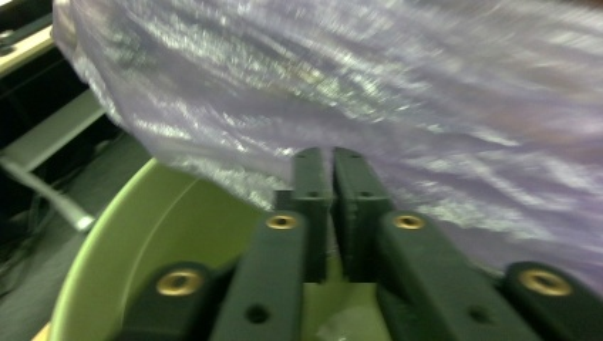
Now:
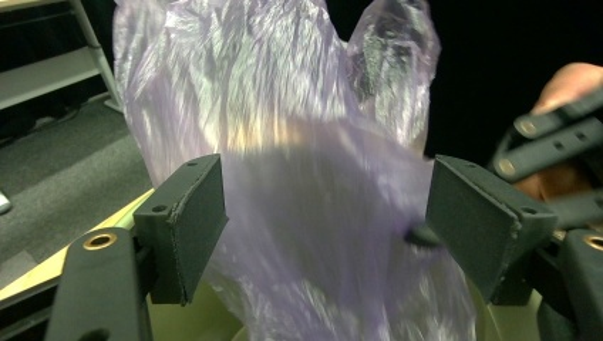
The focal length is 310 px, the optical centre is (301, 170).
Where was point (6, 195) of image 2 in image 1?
[90, 215]
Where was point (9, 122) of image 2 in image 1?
[76, 153]
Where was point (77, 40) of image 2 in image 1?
hidden
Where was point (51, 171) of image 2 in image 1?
[118, 187]
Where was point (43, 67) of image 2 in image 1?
[87, 97]
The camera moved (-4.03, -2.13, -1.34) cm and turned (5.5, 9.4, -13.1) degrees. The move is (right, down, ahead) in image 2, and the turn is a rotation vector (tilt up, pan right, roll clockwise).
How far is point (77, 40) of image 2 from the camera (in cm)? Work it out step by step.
Match in image 1: hidden, so can't triangulate
Depth ≈ 162.8 cm
